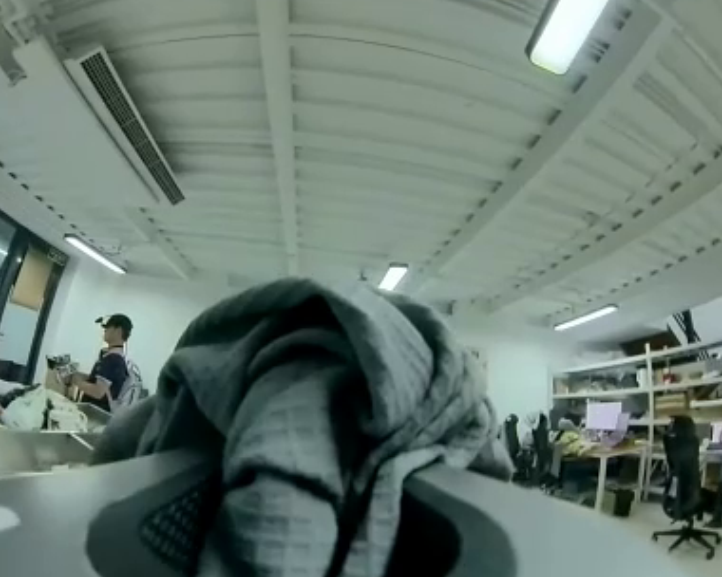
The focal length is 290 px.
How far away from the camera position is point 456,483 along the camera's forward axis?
7.0cm

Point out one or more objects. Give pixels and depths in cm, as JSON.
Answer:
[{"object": "waffle-knit cloth", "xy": [293, 445], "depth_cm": 6.6}]

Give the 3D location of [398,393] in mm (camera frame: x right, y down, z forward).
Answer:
(11, 30, 79)

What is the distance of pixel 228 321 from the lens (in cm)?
8.9

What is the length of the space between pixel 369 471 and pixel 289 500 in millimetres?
24

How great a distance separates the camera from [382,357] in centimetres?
8.0

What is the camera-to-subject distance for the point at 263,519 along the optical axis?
0.186ft

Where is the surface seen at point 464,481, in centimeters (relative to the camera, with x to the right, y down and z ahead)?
(3.1, 5.3, 7.1)

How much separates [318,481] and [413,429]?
0.032 metres

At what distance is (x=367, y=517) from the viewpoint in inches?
2.63

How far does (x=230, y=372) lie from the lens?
0.261 feet

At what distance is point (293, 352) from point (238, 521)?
50 mm

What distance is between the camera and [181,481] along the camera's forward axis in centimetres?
5.6

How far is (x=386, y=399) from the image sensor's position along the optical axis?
0.077 meters
